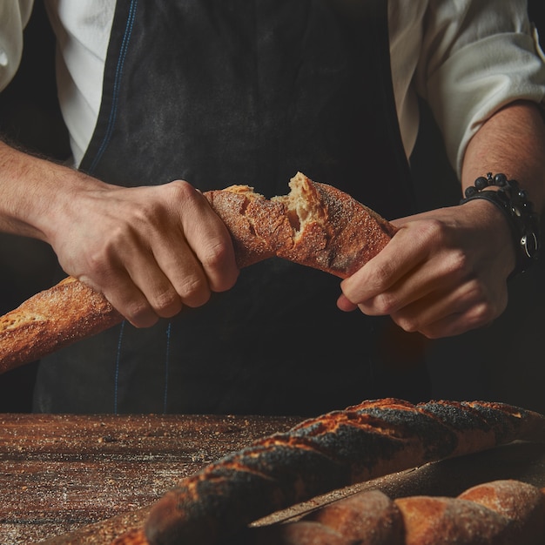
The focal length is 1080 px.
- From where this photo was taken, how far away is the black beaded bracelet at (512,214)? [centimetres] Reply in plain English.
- The depth of the black beaded bracelet at (512,214) is 68.8 centimetres.
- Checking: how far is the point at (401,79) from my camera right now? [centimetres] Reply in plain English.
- Measured from the camera, the point at (401,79) is 79.7 centimetres away.
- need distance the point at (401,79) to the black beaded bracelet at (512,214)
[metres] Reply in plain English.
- The vector from the point at (401,79) to the black beaded bracelet at (512,214) has a length of 0.163 metres.
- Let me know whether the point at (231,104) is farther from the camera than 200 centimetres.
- nope
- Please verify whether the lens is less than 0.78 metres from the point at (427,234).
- yep
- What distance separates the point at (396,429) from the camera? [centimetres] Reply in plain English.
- The distance between the lens and the point at (396,429) is 53.9 centimetres.
